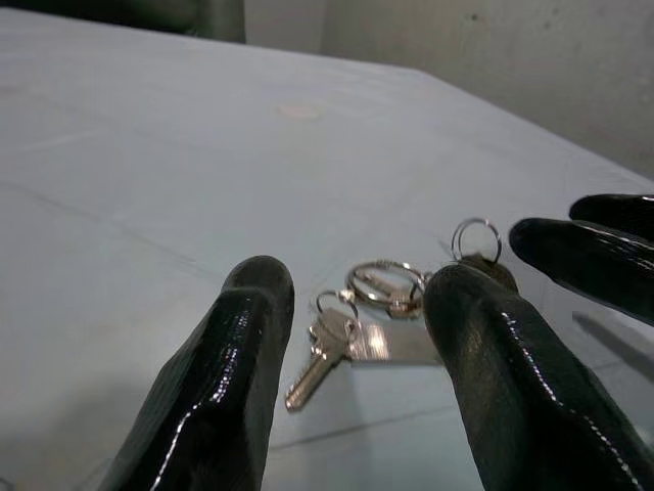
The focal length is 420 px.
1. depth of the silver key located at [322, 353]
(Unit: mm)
approximately 163mm
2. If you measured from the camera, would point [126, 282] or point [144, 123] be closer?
point [126, 282]
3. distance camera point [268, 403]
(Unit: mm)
approximately 74mm
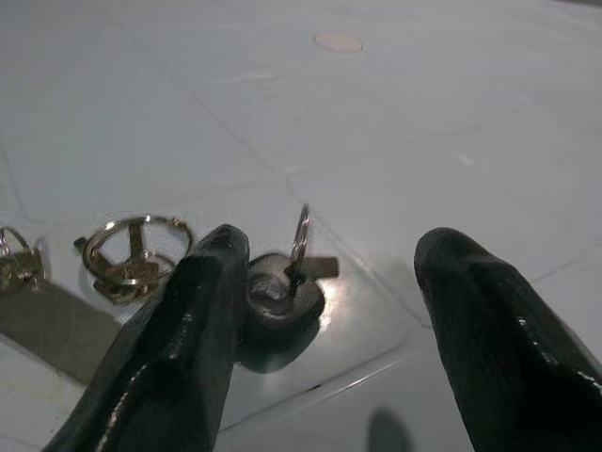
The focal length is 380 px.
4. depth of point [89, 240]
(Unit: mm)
approximately 145mm
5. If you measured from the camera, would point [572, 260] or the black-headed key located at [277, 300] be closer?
the black-headed key located at [277, 300]
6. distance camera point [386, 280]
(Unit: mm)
approximately 146mm
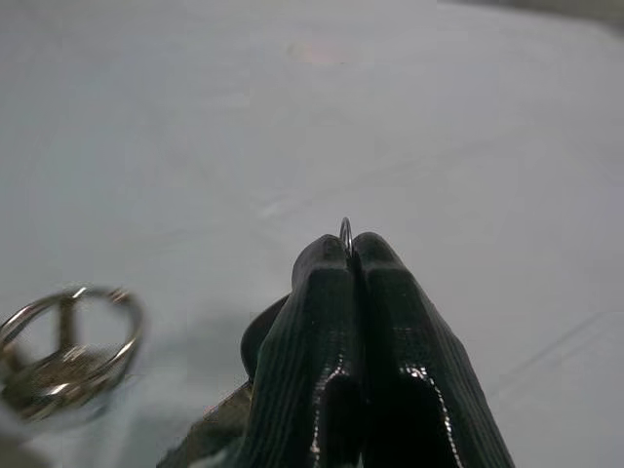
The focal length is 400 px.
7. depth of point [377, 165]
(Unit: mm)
approximately 217mm
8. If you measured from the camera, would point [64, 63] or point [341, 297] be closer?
point [341, 297]
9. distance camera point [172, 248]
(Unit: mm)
approximately 153mm
